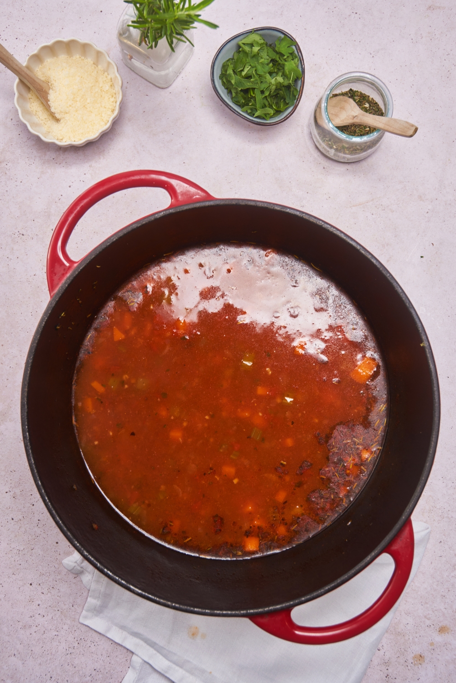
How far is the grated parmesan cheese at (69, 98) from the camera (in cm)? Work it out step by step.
Opposite edges: (28, 95), (118, 95)
Actual size ≈ 7.2 cm
Size in the image = 118 − 28 = 90 px
Focal length ≈ 810 px
Depth = focal length × actual size / size in the image = 810 × 7.2 / 90 = 64.8 cm
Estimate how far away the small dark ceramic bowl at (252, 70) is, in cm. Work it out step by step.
Opposite edges: (262, 27), (262, 124)
Actual size ≈ 7.8 cm
Size in the image = 124 − 27 = 97 px
Depth = focal length × actual size / size in the image = 810 × 7.8 / 97 = 65.1 cm
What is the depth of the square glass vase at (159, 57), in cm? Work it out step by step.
Opposite edges: (117, 27), (182, 69)
Actual size ≈ 6.2 cm
Size in the image = √((182 − 117)² + (69 − 27)²) = 77 px
Depth = focal length × actual size / size in the image = 810 × 6.2 / 77 = 65.2 cm
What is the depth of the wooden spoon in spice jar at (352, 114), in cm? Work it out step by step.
Opposite edges: (327, 113), (417, 126)
Actual size ≈ 7.1 cm
Size in the image = √((417 − 327)² + (126 − 113)²) = 91 px
Depth = focal length × actual size / size in the image = 810 × 7.1 / 91 = 63.2 cm
